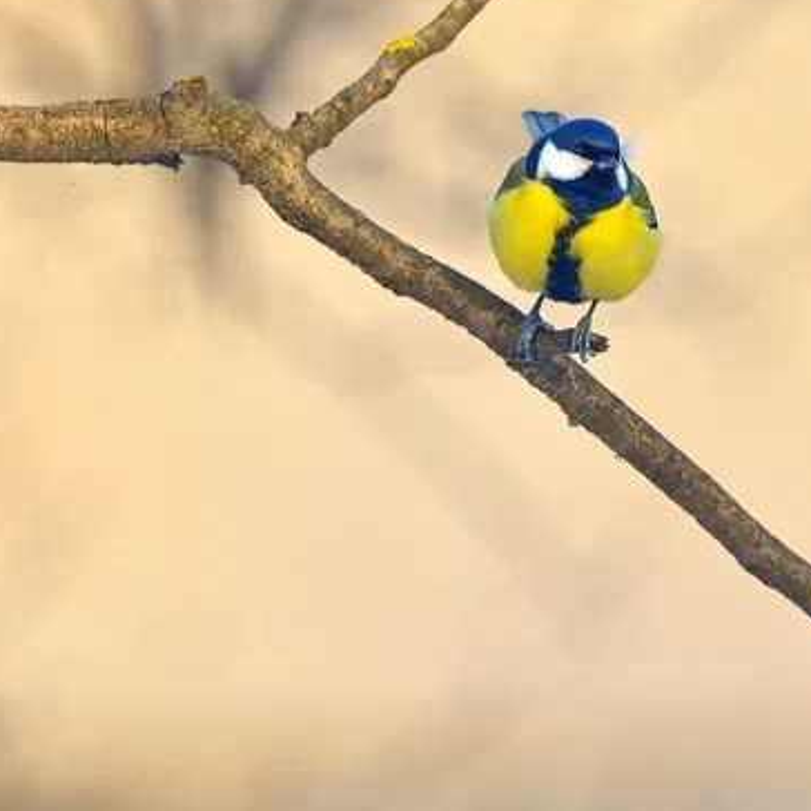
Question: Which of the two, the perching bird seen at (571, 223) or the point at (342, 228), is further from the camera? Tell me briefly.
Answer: It's the perching bird seen at (571, 223).

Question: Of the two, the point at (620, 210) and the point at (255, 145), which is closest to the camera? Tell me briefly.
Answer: The point at (255, 145), by the look of it.

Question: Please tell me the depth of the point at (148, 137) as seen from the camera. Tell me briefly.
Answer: Somewhere near 60.1 cm.

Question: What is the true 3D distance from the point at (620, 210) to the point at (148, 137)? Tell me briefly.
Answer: roughly 21.3 cm

